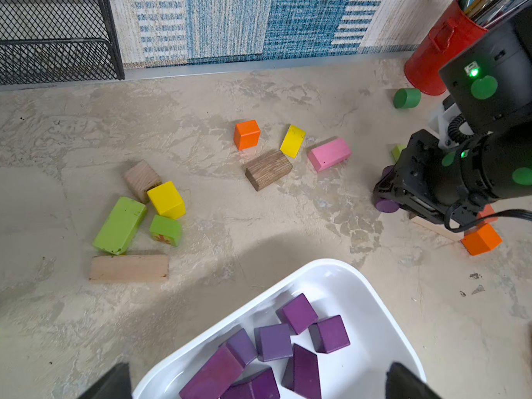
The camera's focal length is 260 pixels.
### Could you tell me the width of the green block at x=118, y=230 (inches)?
In reality, the green block at x=118, y=230 is 1.3 in wide.

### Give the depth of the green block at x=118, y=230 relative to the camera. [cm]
In camera coordinates, the green block at x=118, y=230 has a depth of 28.0 cm.

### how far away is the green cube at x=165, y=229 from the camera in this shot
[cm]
The camera is separated from the green cube at x=165, y=229 by 27.7 cm.

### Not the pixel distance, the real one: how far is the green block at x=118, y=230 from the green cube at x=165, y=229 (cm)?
The actual distance between the green block at x=118, y=230 and the green cube at x=165, y=229 is close to 5.1 cm.

